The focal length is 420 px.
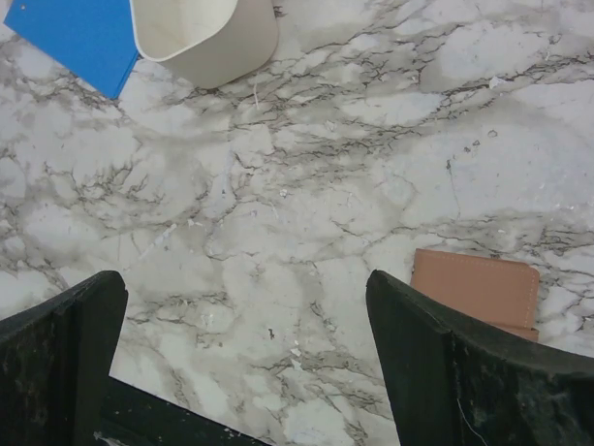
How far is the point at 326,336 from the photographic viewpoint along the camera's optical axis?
1.128 feet

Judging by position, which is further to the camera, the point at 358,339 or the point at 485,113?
the point at 358,339

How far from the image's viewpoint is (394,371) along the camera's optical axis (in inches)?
4.78

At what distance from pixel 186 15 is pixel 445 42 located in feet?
0.819

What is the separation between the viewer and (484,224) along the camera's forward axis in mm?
308

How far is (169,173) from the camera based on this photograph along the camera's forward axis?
16.41 inches

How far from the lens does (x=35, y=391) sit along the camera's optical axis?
86 mm

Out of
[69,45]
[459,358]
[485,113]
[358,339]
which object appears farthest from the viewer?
[69,45]

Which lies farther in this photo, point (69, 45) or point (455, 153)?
point (69, 45)

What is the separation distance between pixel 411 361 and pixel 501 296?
0.675 feet

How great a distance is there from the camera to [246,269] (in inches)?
14.78

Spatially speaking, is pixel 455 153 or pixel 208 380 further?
pixel 208 380

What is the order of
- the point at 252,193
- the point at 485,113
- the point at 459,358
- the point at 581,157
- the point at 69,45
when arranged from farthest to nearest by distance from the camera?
the point at 69,45
the point at 252,193
the point at 485,113
the point at 581,157
the point at 459,358

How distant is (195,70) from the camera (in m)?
0.357

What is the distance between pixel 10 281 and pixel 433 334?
0.572 meters

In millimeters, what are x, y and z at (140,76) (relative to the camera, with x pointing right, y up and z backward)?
(-169, 159, -441)

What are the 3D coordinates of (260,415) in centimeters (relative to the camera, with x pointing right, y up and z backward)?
(-3.2, -16.7, -36.0)

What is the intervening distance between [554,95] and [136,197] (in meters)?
0.372

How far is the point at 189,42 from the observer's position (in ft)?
1.355

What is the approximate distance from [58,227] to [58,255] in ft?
0.110

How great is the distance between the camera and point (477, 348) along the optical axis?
8.1 cm

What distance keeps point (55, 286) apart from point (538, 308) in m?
0.478

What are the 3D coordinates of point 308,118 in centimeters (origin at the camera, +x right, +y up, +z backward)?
(0.9, 8.9, -36.4)
